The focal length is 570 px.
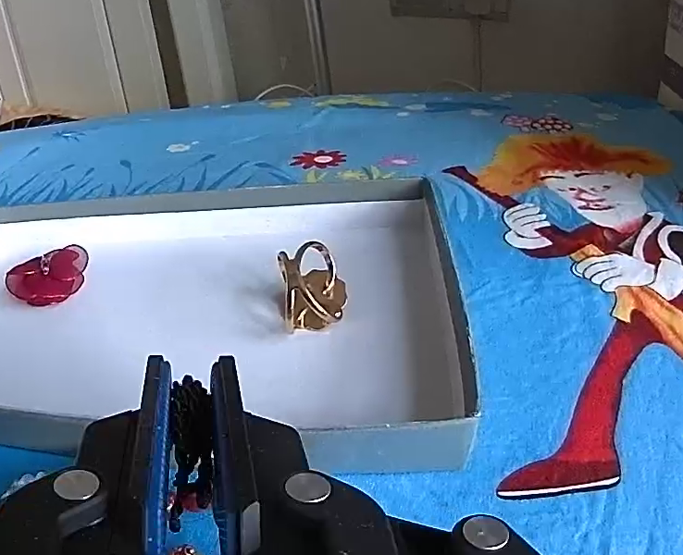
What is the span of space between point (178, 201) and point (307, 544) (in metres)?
0.287

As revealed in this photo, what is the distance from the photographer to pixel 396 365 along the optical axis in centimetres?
25.1

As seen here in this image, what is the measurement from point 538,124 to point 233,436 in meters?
0.449

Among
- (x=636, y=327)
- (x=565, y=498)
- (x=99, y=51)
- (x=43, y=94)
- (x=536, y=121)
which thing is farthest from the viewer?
(x=43, y=94)

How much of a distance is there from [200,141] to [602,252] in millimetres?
337

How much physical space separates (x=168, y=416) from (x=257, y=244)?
233 millimetres

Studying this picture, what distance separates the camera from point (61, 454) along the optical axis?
21.1 cm

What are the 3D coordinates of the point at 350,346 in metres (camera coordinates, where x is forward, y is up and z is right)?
(0.263, -0.031, 0.005)

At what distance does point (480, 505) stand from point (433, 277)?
0.124 meters

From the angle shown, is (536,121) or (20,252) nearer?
(20,252)

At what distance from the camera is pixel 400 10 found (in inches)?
30.52

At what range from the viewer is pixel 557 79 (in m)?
0.771

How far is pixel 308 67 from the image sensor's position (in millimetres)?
860

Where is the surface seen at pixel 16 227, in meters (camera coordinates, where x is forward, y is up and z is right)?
(0.339, 0.033, -0.218)

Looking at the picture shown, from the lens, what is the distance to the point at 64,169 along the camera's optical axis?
0.452 metres

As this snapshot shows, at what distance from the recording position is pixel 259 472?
87 mm

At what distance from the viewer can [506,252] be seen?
1.047 ft

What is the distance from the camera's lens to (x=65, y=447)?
20.6 centimetres

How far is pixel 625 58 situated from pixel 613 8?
74mm

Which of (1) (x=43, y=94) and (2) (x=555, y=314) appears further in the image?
(1) (x=43, y=94)

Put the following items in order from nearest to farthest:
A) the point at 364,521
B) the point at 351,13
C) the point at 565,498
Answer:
the point at 364,521 < the point at 565,498 < the point at 351,13

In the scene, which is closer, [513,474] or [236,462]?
[236,462]

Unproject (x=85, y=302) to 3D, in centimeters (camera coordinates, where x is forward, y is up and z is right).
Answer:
(29.3, -1.5, -14.0)
